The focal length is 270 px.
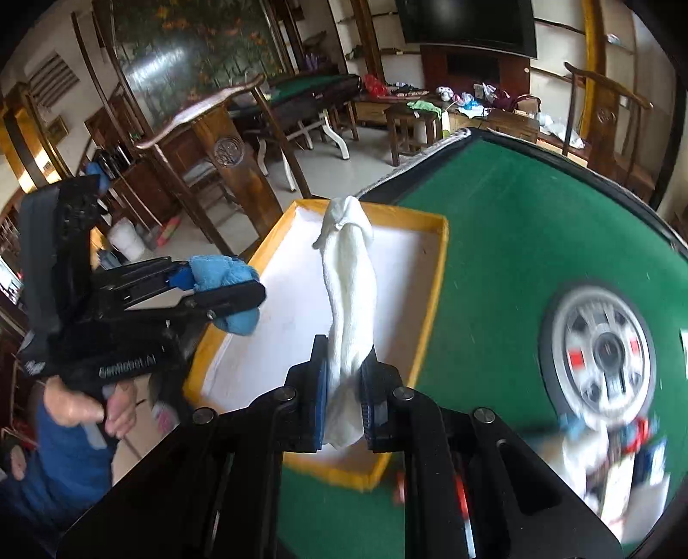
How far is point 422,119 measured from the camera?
145.4 cm

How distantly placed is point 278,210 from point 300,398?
86.0cm

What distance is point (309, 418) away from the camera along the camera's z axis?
0.237 feet

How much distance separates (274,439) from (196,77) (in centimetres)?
323.0

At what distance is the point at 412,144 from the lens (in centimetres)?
179.8

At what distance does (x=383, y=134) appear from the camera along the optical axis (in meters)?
2.296

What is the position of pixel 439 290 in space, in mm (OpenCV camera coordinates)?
(122, 11, 310)

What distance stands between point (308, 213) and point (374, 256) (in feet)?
0.426

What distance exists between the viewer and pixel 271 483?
0.047 m

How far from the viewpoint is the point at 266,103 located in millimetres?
690

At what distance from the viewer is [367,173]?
1.882 m

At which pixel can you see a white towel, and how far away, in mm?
[350,292], 102 mm

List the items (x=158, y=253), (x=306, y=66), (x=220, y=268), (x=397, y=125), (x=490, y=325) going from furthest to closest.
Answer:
(x=306, y=66) > (x=158, y=253) > (x=397, y=125) > (x=490, y=325) > (x=220, y=268)

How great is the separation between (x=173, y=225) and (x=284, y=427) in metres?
2.686

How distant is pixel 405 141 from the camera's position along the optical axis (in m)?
1.804

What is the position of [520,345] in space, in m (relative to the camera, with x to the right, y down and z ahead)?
(0.203, 0.072, 0.243)

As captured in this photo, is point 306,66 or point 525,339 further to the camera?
point 306,66

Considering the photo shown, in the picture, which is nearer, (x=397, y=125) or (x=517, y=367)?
(x=517, y=367)
